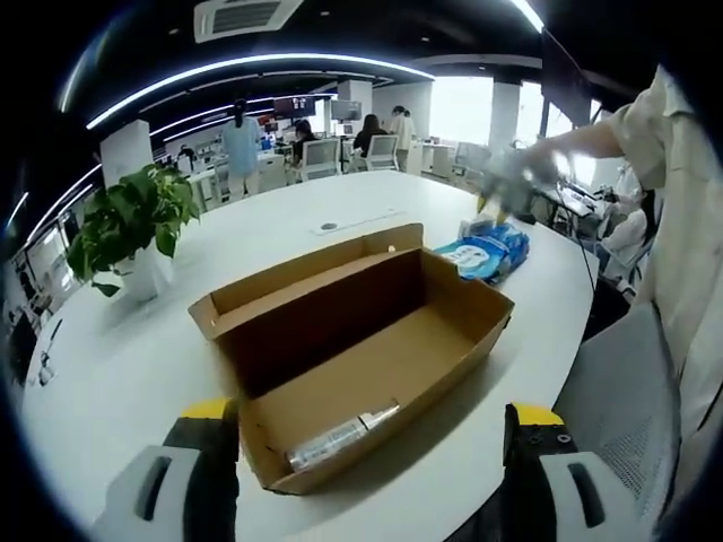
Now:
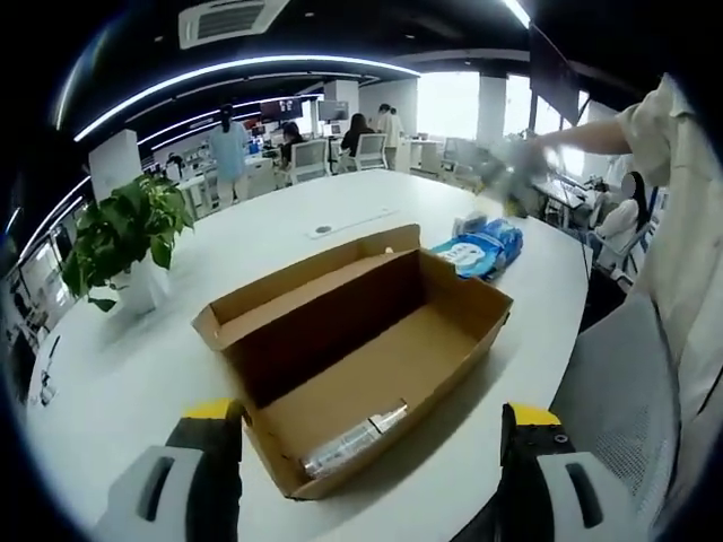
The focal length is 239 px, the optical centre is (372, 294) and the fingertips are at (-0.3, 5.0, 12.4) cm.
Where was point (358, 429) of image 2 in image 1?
[347, 426]
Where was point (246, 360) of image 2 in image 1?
[239, 350]
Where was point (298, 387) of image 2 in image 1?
[292, 380]
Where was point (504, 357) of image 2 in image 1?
[503, 362]
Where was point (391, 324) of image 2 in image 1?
[391, 322]
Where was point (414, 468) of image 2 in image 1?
[404, 468]
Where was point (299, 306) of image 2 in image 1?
[296, 298]
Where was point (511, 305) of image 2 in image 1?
[512, 309]
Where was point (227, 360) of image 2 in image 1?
[219, 349]
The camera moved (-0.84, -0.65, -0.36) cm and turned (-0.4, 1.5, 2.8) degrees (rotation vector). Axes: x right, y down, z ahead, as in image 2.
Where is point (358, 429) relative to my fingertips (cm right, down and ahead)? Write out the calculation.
Match in image 1: (347, 426)
Lens distortion: noticeable, but triangulation still works here
With the camera's turn undone = (347, 426) rotated by (0.4, -1.5, -2.8) degrees = (347, 425)
Parallax in x = 347 − 358 = -11 px
Pixels from centre = 347 − 372 = -25 px
Depth = (focal length × move right − pixels from centre × move ahead) / parallax = (239 × (-0.84) − (-25) × (-0.36)) / (-11) = (-200.76 − 9) / (-11) = -209.76 / (-11) = 19.1 cm
Right of the camera ≈ -1.3 cm
Down from the camera ≈ 12.2 cm
From the fingertips = (right, down, depth) − fingertips = (-1.3, 12.2, 19.1) − (-0.3, 5.0, 12.4) = (-1.0, 7.2, 6.7) cm
Would closing now pinch that exact spot? no
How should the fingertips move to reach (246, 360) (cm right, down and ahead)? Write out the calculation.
Match in image 1: (239, 350)
Lens distortion: too large to triangulate
Depth ≈ 22.0 cm
Right of the camera ≈ -13.3 cm
Down from the camera ≈ 7.0 cm
From the fingertips = (right, down, depth) − fingertips = (-13.3, 7.0, 22.0) − (-0.3, 5.0, 12.4) = (-13.0, 2.0, 9.6) cm
Would closing now pinch that exact spot? no
